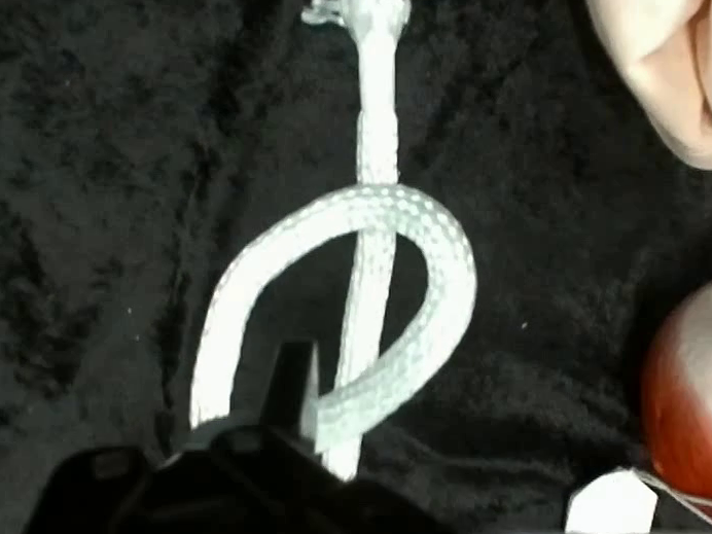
**farther from camera: the spot at (30, 24) or the spot at (498, 506)?**
the spot at (498, 506)

**The spot at (114, 283) closer than 14 centimetres to the lens? True or false?**
false

**Distance of the spot at (490, 29) from the lens?**
approximately 24.5 centimetres

**Is the spot at (651, 390) more distant from the camera than 50 centimetres? True or false?**
false

